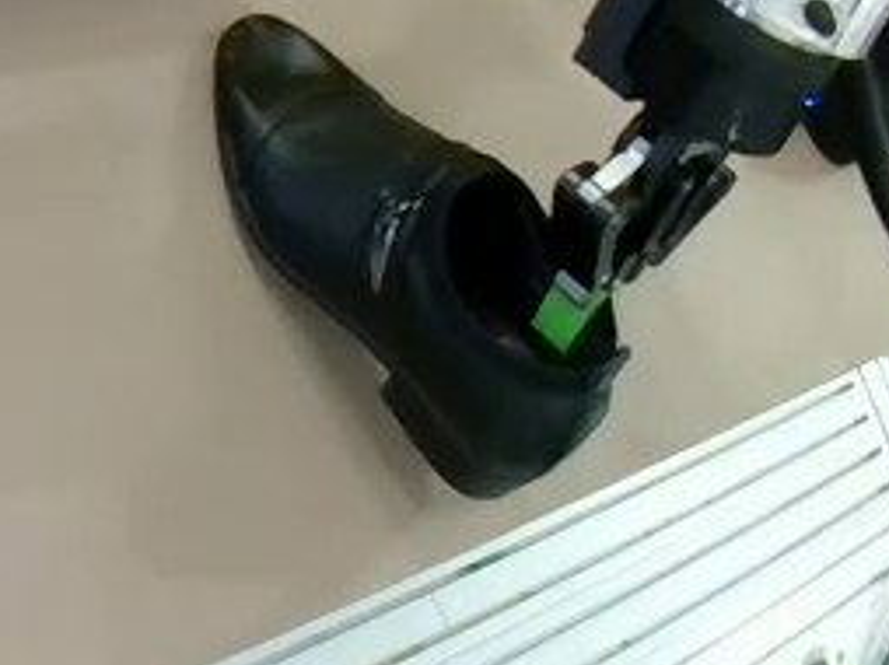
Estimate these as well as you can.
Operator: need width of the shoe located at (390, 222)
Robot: I'd put it at 10.3 cm.
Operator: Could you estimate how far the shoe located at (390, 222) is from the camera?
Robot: The shoe located at (390, 222) sits about 54.1 cm away.
